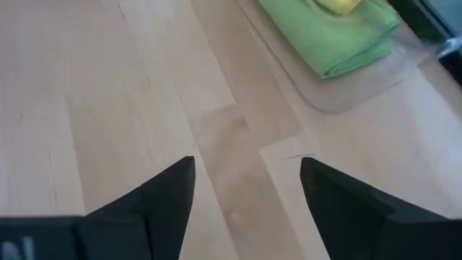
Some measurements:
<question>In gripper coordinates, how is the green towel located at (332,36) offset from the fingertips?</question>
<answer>3.4 inches to the right, 2.4 inches up, 5.7 inches forward</answer>
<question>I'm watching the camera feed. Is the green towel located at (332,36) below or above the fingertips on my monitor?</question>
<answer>above</answer>
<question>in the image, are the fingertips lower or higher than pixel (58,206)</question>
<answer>higher</answer>
